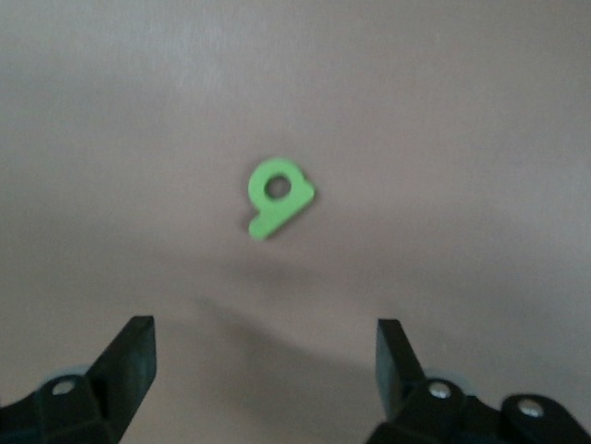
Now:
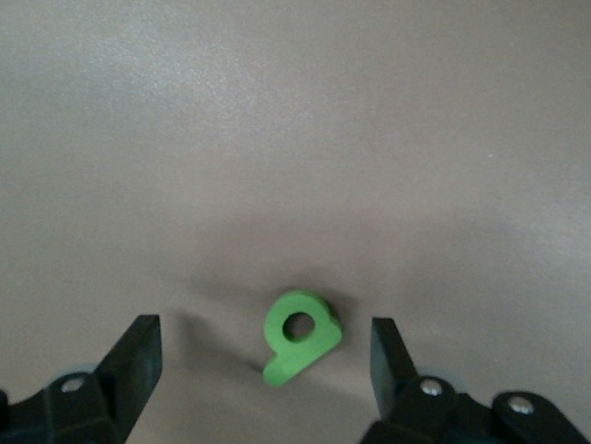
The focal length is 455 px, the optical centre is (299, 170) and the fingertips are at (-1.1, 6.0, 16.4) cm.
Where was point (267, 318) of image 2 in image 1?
[250, 180]
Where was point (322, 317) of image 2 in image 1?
[297, 179]
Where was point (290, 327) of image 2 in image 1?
[271, 189]
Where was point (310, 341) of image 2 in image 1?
[287, 200]
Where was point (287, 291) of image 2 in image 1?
[267, 158]
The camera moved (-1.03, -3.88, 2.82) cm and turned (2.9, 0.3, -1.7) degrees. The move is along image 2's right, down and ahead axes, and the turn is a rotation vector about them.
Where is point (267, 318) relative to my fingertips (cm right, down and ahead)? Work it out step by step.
Match in image 1: (250, 180)
Lens distortion: small
With the camera's turn undone = (250, 180) rotated by (-2.9, -0.3, 1.7) degrees = (247, 202)
Disparity in y = 202 - 318 = -116 px
Pixels from centre = 202 - 170 = 32 px
Depth = (focal length * move down - pixels from centre * move ahead) / disparity = (455 * (-3.88) - 32 * 2.82) / (-116) = (-1765.4 - 90.24) / (-116) = -1855.64 / (-116) = 16.0 cm
Right of the camera = (x - centre x) * depth / focal length = (267 - 299) * 16.0 / 455 = -1.1 cm
Down from the camera = (y - centre y) * depth / focal length = (318 - 170) * 16.0 / 455 = 5.2 cm
Offset = (right, down, depth) - fingertips = (-1.1, 5.2, 16.0) - (-1.1, 6.0, 16.4) = (0.0, -0.8, -0.4) cm
Would the fingertips close on that exact spot? yes
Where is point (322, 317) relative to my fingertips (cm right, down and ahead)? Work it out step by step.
Match in image 1: (297, 179)
Lens distortion: small
With the camera's turn undone = (297, 179) rotated by (-2.9, -0.3, 1.7) degrees = (294, 202)
Disparity in y = 202 - 317 = -115 px
Pixels from centre = 202 - 170 = 32 px
Depth = (focal length * move down - pixels from centre * move ahead) / disparity = (455 * (-3.88) - 32 * 2.82) / (-115) = (-1765.4 - 90.24) / (-115) = -1855.64 / (-115) = 16.1 cm
Right of the camera = (x - centre x) * depth / focal length = (322 - 299) * 16.1 / 455 = 0.8 cm
Down from the camera = (y - centre y) * depth / focal length = (317 - 170) * 16.1 / 455 = 5.2 cm
Offset = (right, down, depth) - fingertips = (0.8, 5.2, 16.1) - (-1.1, 6.0, 16.4) = (1.9, -0.8, -0.3) cm
Would the fingertips close on that exact spot? yes
